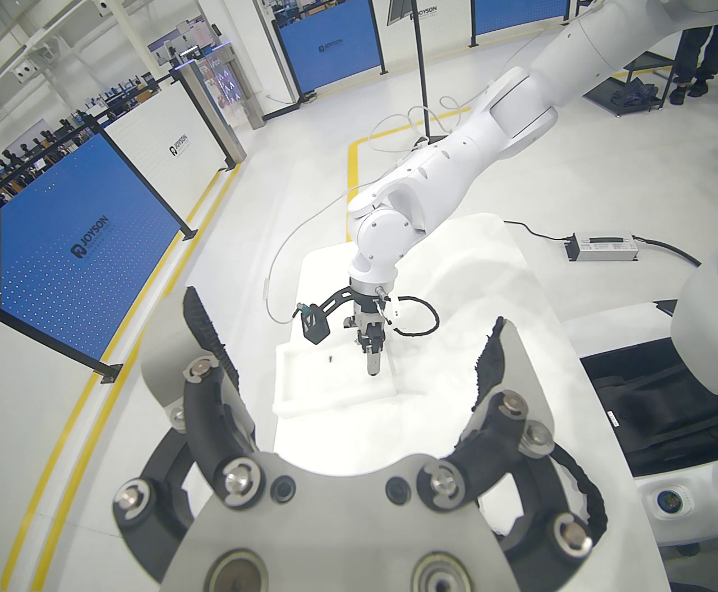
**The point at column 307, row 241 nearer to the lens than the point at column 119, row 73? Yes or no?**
Yes.

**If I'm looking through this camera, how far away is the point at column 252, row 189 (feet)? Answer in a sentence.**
It's roughly 9.8 ft from the lens.

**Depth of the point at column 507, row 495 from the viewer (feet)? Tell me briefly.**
1.3 ft or so.

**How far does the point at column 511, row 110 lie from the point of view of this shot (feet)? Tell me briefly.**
About 1.1 ft.

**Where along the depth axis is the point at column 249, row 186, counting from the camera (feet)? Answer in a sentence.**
It's 10.0 ft away.

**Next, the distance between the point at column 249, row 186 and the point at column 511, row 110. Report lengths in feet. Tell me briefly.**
Best guess: 10.5 ft.

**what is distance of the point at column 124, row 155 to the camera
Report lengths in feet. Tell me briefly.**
6.9 ft or so.

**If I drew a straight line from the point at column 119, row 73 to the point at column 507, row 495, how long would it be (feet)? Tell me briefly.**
20.7 ft or so.

